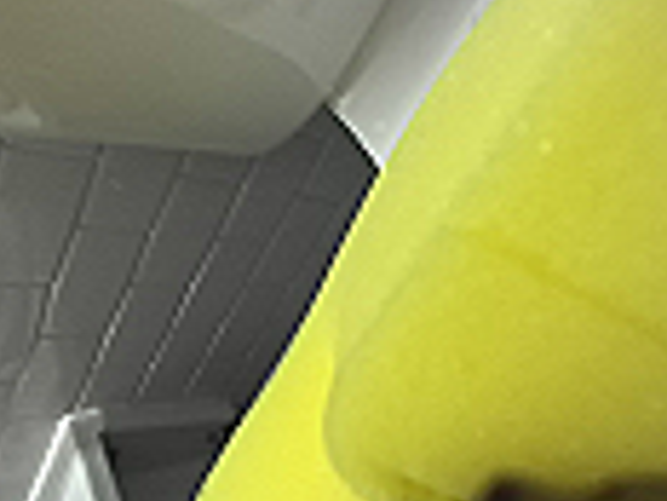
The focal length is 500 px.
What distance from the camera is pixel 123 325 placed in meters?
0.64

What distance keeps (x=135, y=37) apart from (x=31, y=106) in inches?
2.59

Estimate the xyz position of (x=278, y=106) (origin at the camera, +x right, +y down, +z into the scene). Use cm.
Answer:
(-3.4, -9.1, 31.9)

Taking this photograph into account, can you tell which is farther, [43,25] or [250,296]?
[250,296]

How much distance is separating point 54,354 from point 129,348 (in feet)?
0.29

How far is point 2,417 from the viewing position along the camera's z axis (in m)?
0.64

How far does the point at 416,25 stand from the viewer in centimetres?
28.6

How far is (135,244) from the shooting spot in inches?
22.30

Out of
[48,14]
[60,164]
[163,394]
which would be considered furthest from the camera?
[163,394]

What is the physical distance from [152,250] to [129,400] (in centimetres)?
28.7

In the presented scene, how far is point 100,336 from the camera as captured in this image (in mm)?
633

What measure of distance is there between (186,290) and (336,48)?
17.26 inches

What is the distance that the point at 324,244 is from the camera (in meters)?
0.73

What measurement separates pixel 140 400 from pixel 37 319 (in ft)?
0.81

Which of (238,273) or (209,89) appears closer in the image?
(209,89)

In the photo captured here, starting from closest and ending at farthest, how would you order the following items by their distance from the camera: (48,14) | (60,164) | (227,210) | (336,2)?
(48,14)
(336,2)
(60,164)
(227,210)

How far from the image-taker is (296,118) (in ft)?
1.09

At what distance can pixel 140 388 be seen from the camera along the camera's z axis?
2.432 ft

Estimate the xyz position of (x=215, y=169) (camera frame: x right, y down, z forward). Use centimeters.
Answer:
(-12.9, -8.8, 55.4)

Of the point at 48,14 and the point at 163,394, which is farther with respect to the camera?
the point at 163,394

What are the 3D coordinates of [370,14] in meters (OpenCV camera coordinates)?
(0.022, -0.140, 0.296)

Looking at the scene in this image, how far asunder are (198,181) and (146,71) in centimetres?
29.1

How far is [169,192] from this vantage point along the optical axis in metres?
0.54
